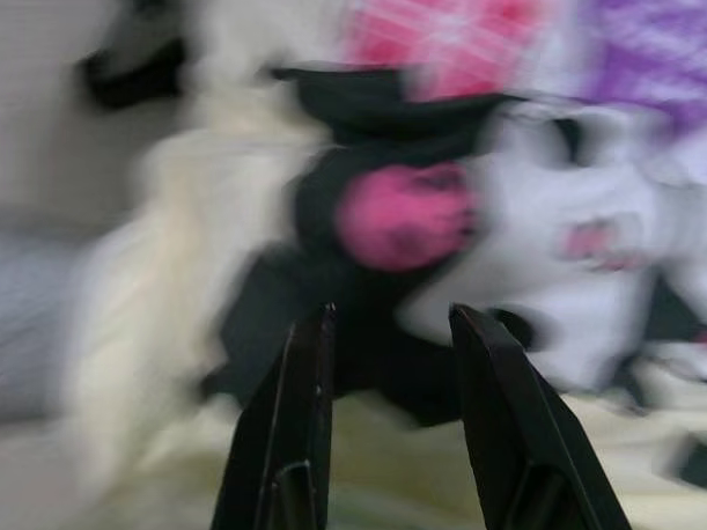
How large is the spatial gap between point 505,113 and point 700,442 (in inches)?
4.59

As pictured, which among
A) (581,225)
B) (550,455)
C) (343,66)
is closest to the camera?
(550,455)

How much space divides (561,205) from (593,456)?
8.0 centimetres

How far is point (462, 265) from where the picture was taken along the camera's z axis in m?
0.139

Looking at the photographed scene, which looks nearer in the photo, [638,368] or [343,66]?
[638,368]

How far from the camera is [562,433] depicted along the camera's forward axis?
7.3cm

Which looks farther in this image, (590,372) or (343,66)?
(343,66)

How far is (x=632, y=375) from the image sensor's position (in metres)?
0.142

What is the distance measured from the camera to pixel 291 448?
69mm

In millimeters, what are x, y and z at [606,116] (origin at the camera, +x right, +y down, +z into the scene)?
(76, -44, 139)

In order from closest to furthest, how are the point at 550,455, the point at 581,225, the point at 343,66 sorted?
the point at 550,455
the point at 581,225
the point at 343,66

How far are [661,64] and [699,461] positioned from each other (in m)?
0.123

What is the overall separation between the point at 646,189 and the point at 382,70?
0.304ft

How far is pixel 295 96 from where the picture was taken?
0.585 ft

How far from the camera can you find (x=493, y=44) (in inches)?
6.11

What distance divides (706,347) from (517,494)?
0.344 feet

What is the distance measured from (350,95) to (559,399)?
123 millimetres

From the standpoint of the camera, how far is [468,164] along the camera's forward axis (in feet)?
0.464

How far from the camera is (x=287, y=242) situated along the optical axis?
0.527 ft

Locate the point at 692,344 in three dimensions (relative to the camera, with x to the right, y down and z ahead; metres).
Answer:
(0.102, 0.024, 0.140)

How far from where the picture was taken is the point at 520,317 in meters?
0.137

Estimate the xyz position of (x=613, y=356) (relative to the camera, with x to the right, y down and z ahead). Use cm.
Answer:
(7.8, 2.7, 13.9)

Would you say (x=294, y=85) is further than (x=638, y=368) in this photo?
Yes
